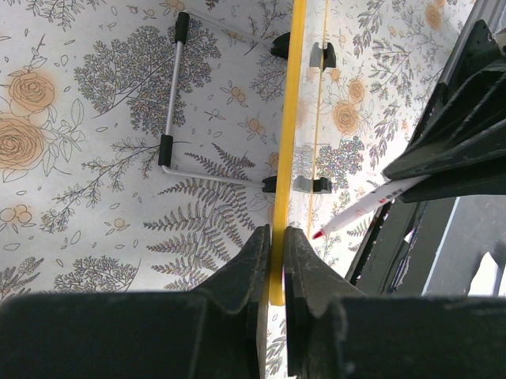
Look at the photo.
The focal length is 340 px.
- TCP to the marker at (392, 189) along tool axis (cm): 4.4
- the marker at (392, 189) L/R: right
